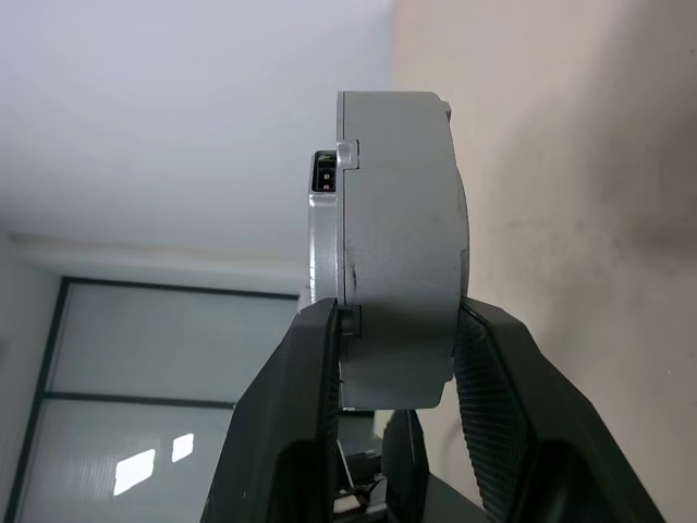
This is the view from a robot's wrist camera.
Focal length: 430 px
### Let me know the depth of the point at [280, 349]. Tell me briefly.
Looks like 0.074 m.

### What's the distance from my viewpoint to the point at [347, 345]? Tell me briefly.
It's about 0.094 m away.

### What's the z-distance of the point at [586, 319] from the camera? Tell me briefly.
0.185 m, roughly.

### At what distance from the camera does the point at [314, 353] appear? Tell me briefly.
Maybe 0.072 m.

